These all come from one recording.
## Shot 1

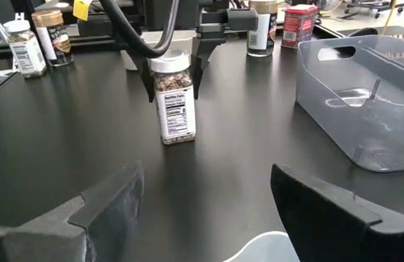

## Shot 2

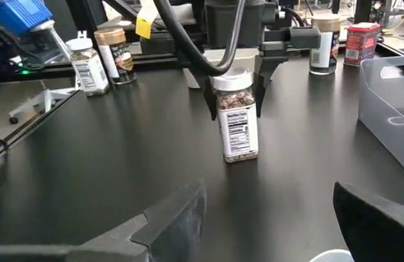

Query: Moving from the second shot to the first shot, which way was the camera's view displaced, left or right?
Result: Right.
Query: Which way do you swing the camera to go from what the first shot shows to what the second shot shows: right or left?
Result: Left.
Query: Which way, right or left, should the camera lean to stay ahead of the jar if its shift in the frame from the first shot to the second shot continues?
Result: Right.
